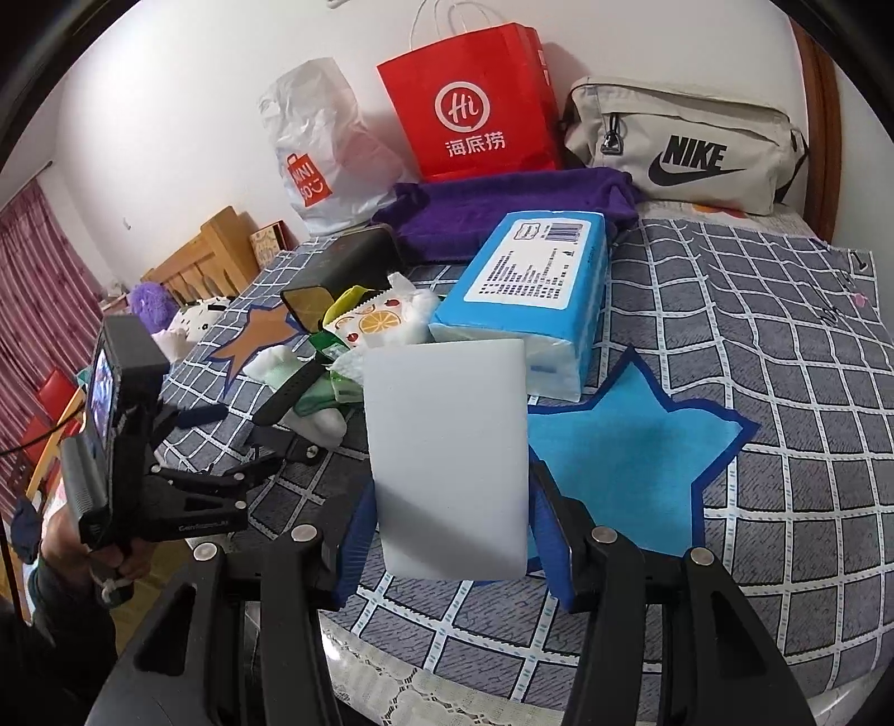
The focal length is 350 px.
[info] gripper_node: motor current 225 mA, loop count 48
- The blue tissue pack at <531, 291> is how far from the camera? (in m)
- 0.193 m
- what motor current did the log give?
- the log gave a motor current of 225 mA.
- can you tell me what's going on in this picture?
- a black gripper is holding a plain white block over a table with a grey checked cloth, with bags and packages on it and someone's hand holding another black device on the left.
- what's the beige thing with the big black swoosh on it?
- a nike bag
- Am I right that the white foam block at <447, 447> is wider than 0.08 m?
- no
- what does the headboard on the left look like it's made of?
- light-coloured wood
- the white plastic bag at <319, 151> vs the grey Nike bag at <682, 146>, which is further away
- the white plastic bag
